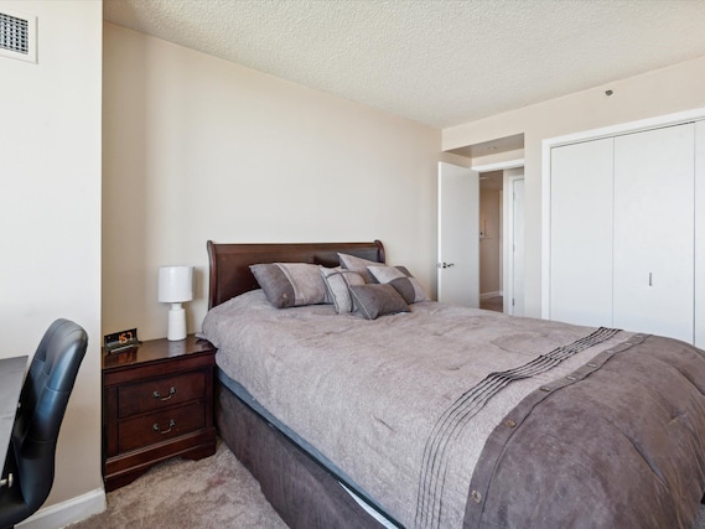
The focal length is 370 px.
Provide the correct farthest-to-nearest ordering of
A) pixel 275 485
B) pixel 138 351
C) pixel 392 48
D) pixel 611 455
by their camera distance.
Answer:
pixel 392 48
pixel 138 351
pixel 275 485
pixel 611 455

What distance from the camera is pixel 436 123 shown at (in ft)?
13.9

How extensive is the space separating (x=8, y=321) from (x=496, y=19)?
3000 millimetres

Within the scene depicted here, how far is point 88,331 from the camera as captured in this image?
170cm

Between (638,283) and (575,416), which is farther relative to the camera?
(638,283)

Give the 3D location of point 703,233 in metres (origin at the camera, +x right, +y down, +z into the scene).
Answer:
(2.74, -0.24, 2.98)

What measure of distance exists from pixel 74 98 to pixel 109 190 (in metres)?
0.67

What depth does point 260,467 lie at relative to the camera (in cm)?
180

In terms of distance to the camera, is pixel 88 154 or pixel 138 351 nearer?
pixel 88 154

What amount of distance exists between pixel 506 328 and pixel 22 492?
206 centimetres

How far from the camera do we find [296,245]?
9.98ft

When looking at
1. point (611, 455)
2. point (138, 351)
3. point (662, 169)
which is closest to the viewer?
point (611, 455)

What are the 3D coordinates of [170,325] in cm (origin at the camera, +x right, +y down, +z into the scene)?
(-117, 39, 233)

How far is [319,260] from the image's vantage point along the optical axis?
3157 millimetres

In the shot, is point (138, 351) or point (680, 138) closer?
point (138, 351)

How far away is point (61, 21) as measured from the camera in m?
1.63

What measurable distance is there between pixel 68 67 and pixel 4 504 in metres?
1.73

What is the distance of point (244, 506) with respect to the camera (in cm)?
176

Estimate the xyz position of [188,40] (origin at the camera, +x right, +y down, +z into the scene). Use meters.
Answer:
(-1.10, -1.50, 2.44)

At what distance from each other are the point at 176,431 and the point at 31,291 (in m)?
1.04

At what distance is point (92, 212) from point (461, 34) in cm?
241

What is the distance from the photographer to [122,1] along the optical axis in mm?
2036

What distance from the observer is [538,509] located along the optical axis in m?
0.81
